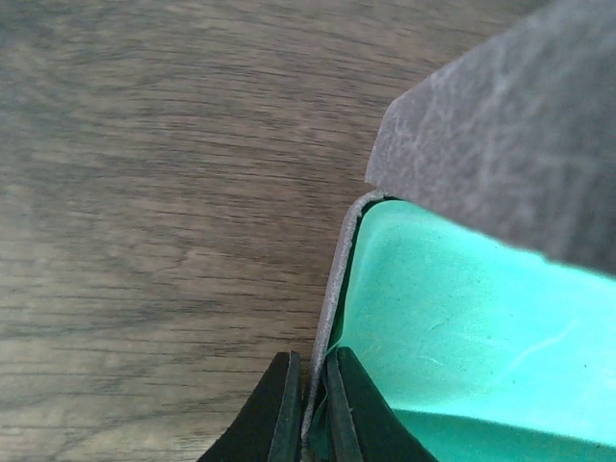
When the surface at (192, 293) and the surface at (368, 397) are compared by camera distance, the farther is the surface at (192, 293).
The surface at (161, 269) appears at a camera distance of 9.6 centimetres.
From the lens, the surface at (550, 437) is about 9.9 centimetres away.
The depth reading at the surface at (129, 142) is 9.4 centimetres.
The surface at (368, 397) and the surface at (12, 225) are 9.5 centimetres apart.
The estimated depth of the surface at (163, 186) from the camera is 9.5 centimetres.
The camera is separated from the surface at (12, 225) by 9.4 centimetres.
